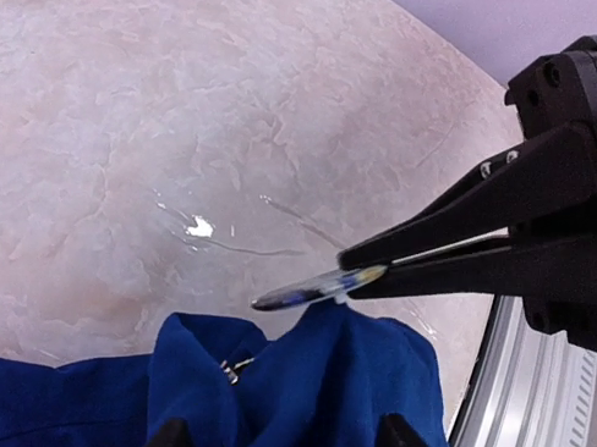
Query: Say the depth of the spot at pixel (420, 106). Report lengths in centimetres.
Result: 41.5 cm
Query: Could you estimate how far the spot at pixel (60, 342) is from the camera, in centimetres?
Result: 18.1 cm
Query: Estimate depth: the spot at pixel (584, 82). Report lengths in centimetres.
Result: 9.6 cm
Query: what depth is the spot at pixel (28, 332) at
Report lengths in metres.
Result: 0.176 m
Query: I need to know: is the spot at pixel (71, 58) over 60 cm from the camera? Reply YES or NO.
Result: NO
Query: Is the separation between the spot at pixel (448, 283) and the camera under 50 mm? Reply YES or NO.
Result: NO
